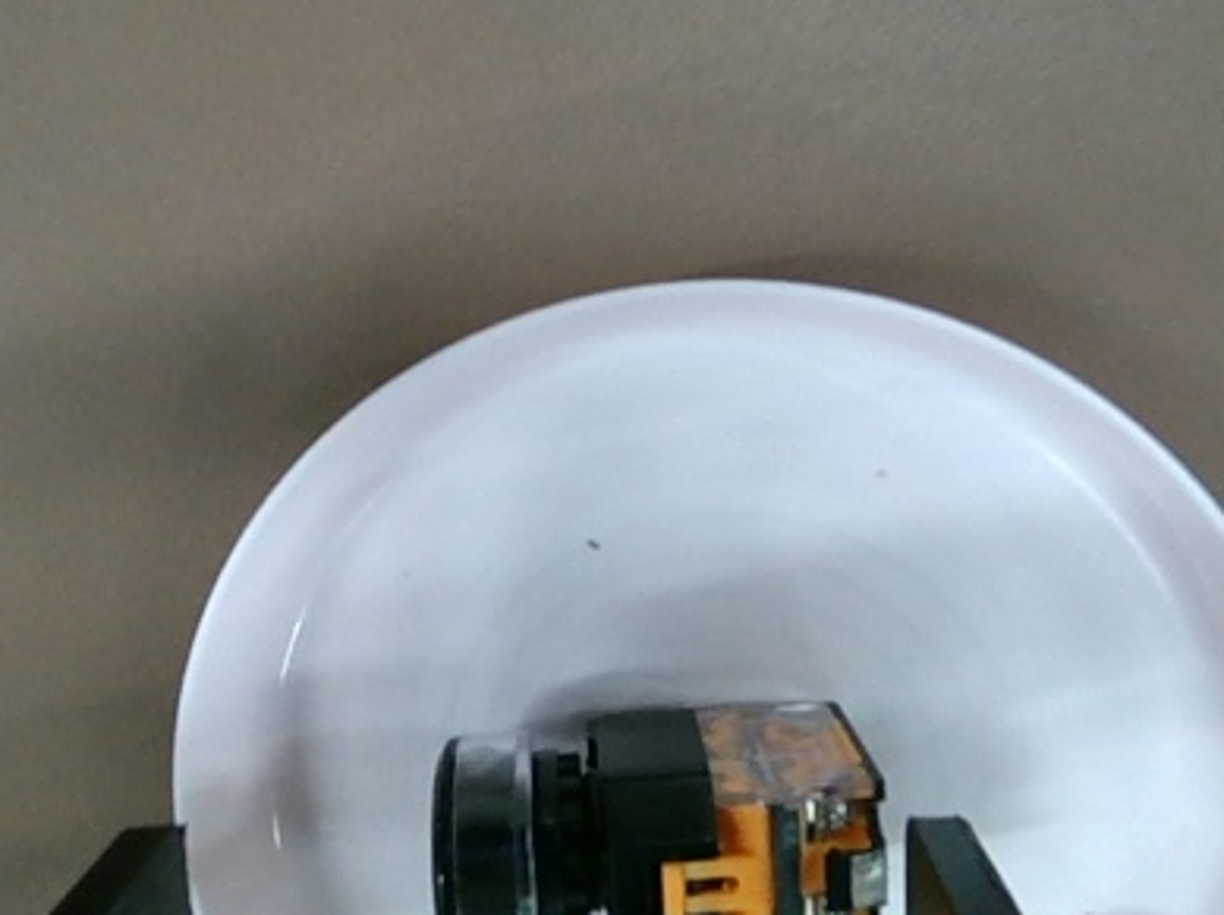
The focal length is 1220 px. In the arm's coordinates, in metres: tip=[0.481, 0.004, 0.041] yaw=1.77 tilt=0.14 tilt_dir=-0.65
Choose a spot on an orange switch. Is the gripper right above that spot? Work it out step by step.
Orange switch: pixel (652, 844)
Spot straight below the gripper: (575, 743)
Gap right in the image ≈ 0.014 m
Gap up in the image ≈ -0.009 m
Image right, in the arm's axes = (cos(yaw), sin(yaw)) = (cos(1.77), sin(1.77)) = (-0.198, 0.980)
Image up, in the arm's axes = (-sin(yaw), cos(yaw)) = (-0.980, -0.198)
Move = gap right · image right + gap up · image up = 0.014 · (-0.198, 0.980) + (-0.009) · (-0.980, -0.198) = (0.006, 0.016) m
Goal = tip + move = (0.481, 0.004) + (0.006, 0.016) = (0.487, 0.020) m
Distance to move = √(0.006² + 0.016²) = 0.017 m
Lined up (within 0.02 m)? 0.017 < 0.02, so yes
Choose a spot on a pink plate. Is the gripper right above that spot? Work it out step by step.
Pink plate: pixel (747, 460)
Spot straight below the gripper: (575, 743)
Gap right in the image ≈ 0.027 m
Gap up in the image ≈ 0.041 m
Image right, in the arm's axes = (cos(yaw), sin(yaw)) = (cos(1.77), sin(1.77)) = (-0.198, 0.980)
Image up, in the arm's axes = (-sin(yaw), cos(yaw)) = (-0.980, -0.198)
Move = gap right · image right + gap up · image up = 0.027 · (-0.198, 0.980) + 0.041 · (-0.980, -0.198) = (-0.046, 0.018) m
Goal = tip + move = (0.481, 0.004) + (-0.046, 0.018) = (0.435, 0.022) m
Distance to move = √((-0.046)² + 0.018²) = 0.049 m
Lined up (within 0.02 m)? 0.049 ≥ 0.02, so no
